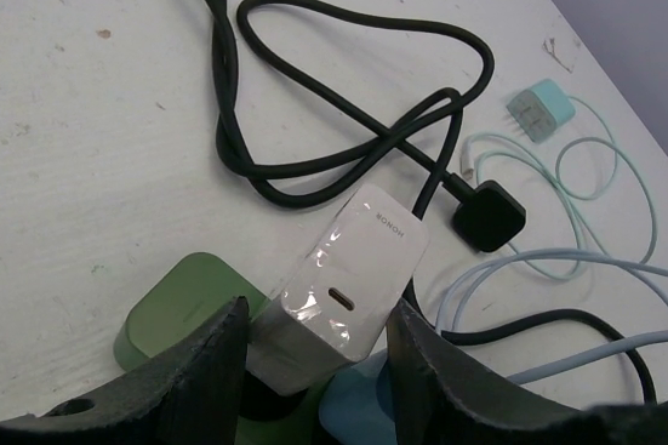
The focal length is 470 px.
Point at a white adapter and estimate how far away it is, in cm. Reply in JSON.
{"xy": [323, 324], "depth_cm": 12.1}
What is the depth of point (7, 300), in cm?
16.4
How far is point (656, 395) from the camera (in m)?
0.322
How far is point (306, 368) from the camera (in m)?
0.137
